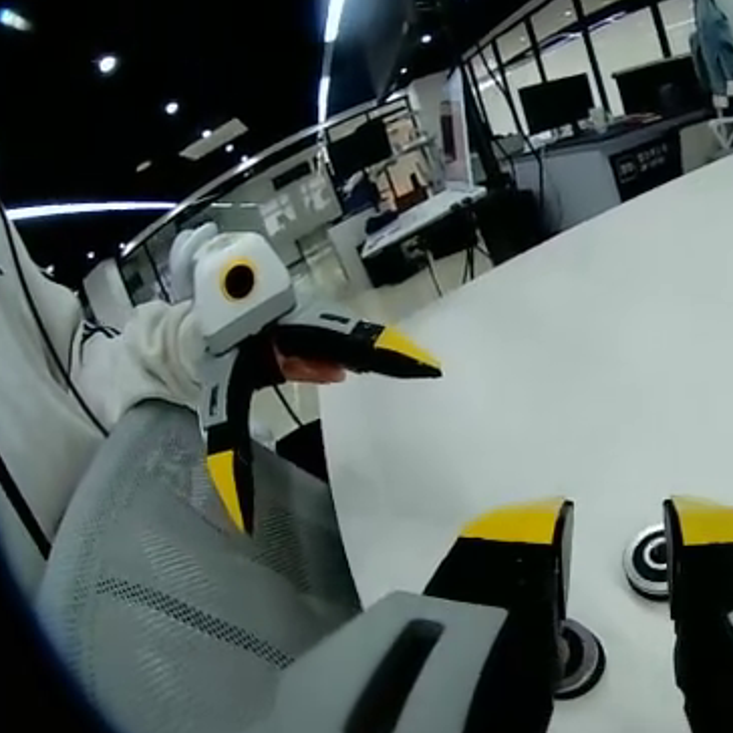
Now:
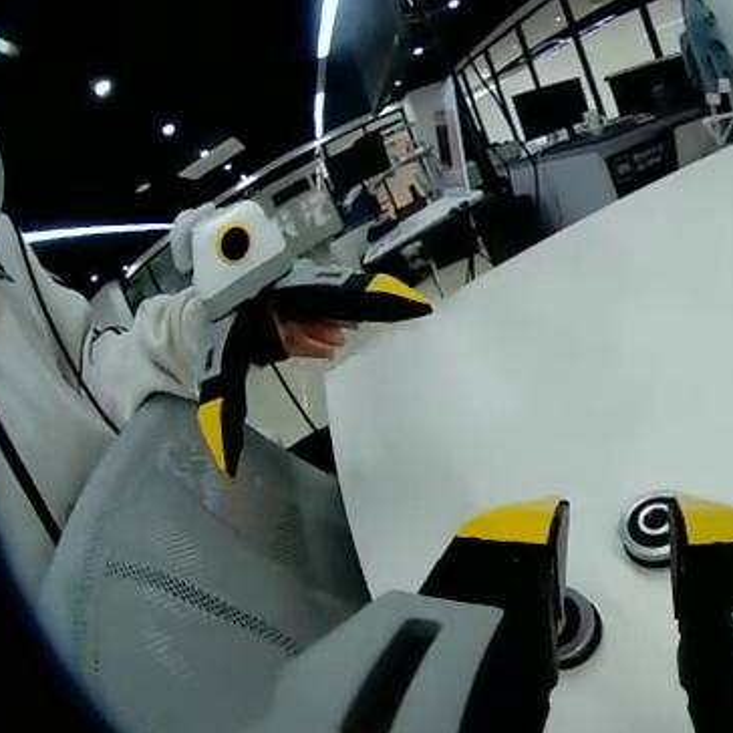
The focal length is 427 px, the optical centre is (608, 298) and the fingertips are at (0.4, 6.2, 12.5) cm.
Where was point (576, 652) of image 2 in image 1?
[579, 684]
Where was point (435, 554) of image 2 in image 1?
[439, 556]
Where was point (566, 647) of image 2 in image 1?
[570, 679]
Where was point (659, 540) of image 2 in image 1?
[663, 575]
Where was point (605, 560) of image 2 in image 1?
[608, 591]
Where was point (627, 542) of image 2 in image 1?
[631, 575]
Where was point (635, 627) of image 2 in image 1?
[637, 653]
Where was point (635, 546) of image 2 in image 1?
[639, 579]
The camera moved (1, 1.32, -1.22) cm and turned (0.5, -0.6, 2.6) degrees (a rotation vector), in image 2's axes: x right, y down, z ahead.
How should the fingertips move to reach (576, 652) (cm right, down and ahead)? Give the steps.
In image 1: (579, 684)
Lens distortion: too large to triangulate
Depth ~ 13.9 cm
Right of the camera ~ -1.4 cm
Down from the camera ~ 15.6 cm
From the fingertips = (right, down, depth) - fingertips = (-1.4, 15.6, 13.9) - (0.4, 6.2, 12.5) = (-1.8, 9.4, 1.4) cm
Would the fingertips close on that exact spot? no
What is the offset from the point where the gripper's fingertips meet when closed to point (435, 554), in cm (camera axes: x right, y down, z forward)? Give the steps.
In image 1: (439, 556)
Lens distortion: too large to triangulate
Depth ~ 22.2 cm
Right of the camera ~ -11.1 cm
Down from the camera ~ 16.5 cm
From the fingertips = (right, down, depth) - fingertips = (-11.1, 16.5, 22.2) - (0.4, 6.2, 12.5) = (-11.5, 10.3, 9.7) cm
Would the fingertips close on that exact spot? no
